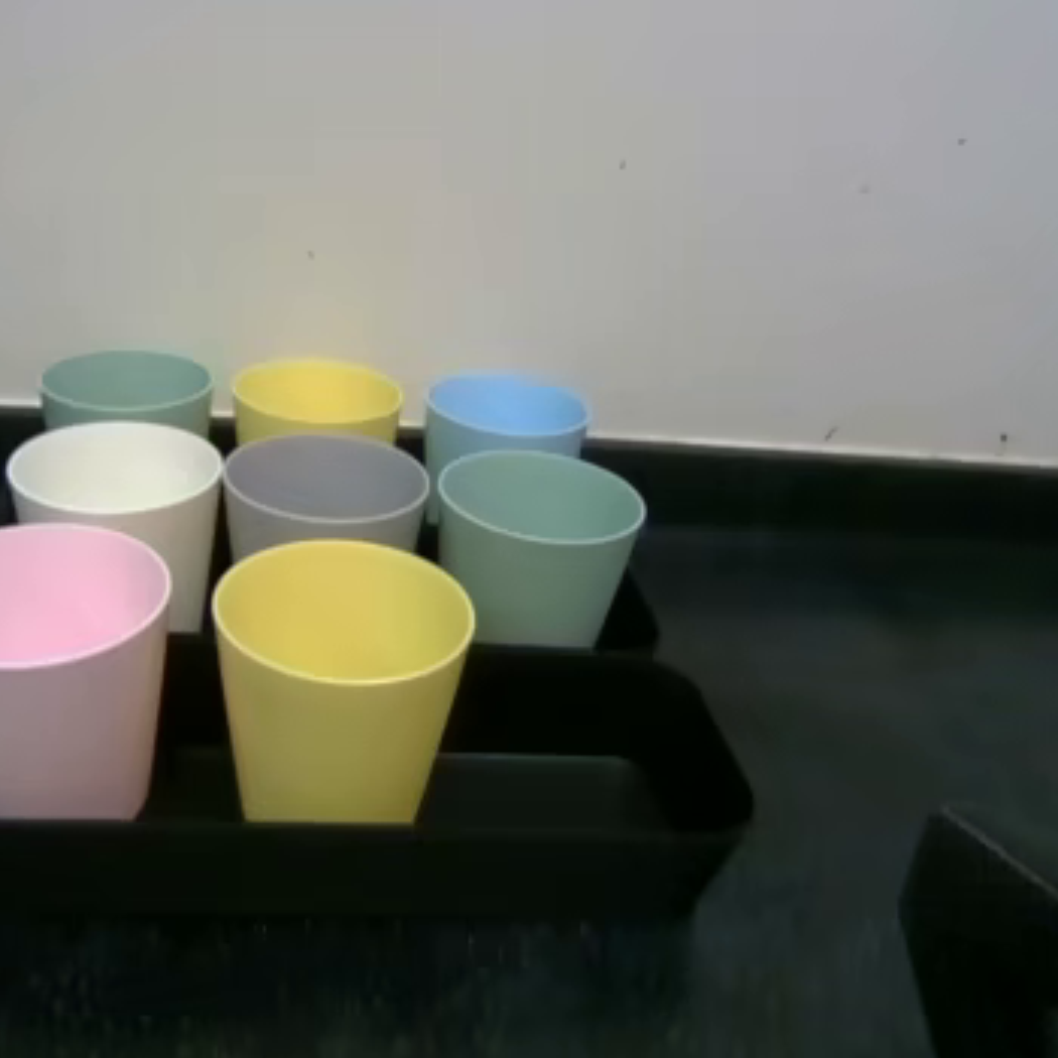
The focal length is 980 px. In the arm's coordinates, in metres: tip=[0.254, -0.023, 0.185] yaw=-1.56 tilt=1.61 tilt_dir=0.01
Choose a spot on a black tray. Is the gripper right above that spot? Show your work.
Black tray: pixel (587, 799)
Going straight down, the gripper lands: below the picture
Gap right in the picture ≈ 0.070 m
Gap up in the picture ≈ 0.207 m
Picture right, in the arm's axes = (cos(yaw), sin(yaw)) = (cos(-1.56), sin(-1.56)) = (0.011, -1.000)
Picture up, in the arm's axes = (-sin(yaw), cos(yaw)) = (1.000, 0.011)
Move = gap right · picture right + gap up · picture up = 0.070 · (0.011, -1.000) + 0.207 · (1.000, 0.011) = (0.208, -0.068) m
Goal = tip + move = (0.254, -0.023) + (0.208, -0.068) = (0.462, -0.091) m
Length of the move = √(0.208² + (-0.068)²) = 0.219 m
Lined up (within 0.02 m)? 0.219 ≥ 0.02, so no
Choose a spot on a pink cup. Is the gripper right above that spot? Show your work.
Pink cup: pixel (25, 606)
Going straight down, the gripper lands: below the picture
Gap right in the picture ≈ -0.117 m
Gap up in the picture ≈ 0.185 m
Picture right, in the arm's axes = (cos(yaw), sin(yaw)) = (cos(-1.56), sin(-1.56)) = (0.011, -1.000)
Picture up, in the arm's axes = (-sin(yaw), cos(yaw)) = (1.000, 0.011)
Move = gap right · picture right + gap up · picture up = -0.117 · (0.011, -1.000) + 0.185 · (1.000, 0.011) = (0.184, 0.119) m
Goal = tip + move = (0.254, -0.023) + (0.184, 0.119) = (0.438, 0.096) m
Length of the move = √(0.184² + 0.119²) = 0.219 m
Lined up (within 0.02 m)? 0.219 ≥ 0.02, so no
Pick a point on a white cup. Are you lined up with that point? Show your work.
White cup: pixel (125, 479)
Going straight down, the gripper lands: below the picture
Gap right in the picture ≈ -0.112 m
Gap up in the picture ≈ 0.269 m
Picture right, in the arm's axes = (cos(yaw), sin(yaw)) = (cos(-1.56), sin(-1.56)) = (0.011, -1.000)
Picture up, in the arm's axes = (-sin(yaw), cos(yaw)) = (1.000, 0.011)
Move = gap right · picture right + gap up · picture up = -0.112 · (0.011, -1.000) + 0.269 · (1.000, 0.011) = (0.268, 0.115) m
Goal = tip + move = (0.254, -0.023) + (0.268, 0.115) = (0.522, 0.092) m
Length of the move = √(0.268² + 0.115²) = 0.292 m
Lined up (within 0.02 m)? 0.292 ≥ 0.02, so no
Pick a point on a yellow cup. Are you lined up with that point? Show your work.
Yellow cup: pixel (346, 621)
Going straight down, the gripper lands: below the picture
Gap right in the picture ≈ -0.020 m
Gap up in the picture ≈ 0.202 m
Picture right, in the arm's axes = (cos(yaw), sin(yaw)) = (cos(-1.56), sin(-1.56)) = (0.011, -1.000)
Picture up, in the arm's axes = (-sin(yaw), cos(yaw)) = (1.000, 0.011)
Move = gap right · picture right + gap up · picture up = -0.020 · (0.011, -1.000) + 0.202 · (1.000, 0.011) = (0.202, 0.022) m
Goal = tip + move = (0.254, -0.023) + (0.202, 0.022) = (0.456, -0.001) m
Length of the move = √(0.202² + 0.022²) = 0.203 m
Lined up (within 0.02 m)? 0.203 ≥ 0.02, so no
